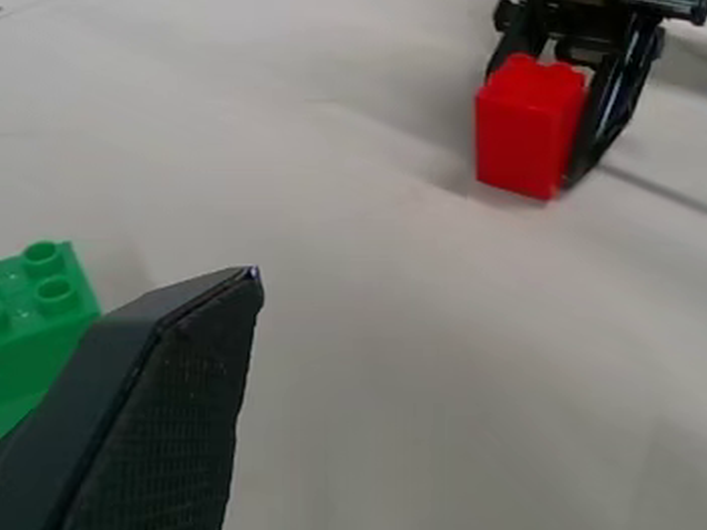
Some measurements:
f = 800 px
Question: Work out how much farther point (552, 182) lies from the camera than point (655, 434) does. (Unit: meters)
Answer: 0.078

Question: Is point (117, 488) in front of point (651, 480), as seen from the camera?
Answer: yes

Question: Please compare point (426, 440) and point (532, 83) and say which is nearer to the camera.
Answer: point (426, 440)

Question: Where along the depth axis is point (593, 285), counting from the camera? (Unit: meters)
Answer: 0.253

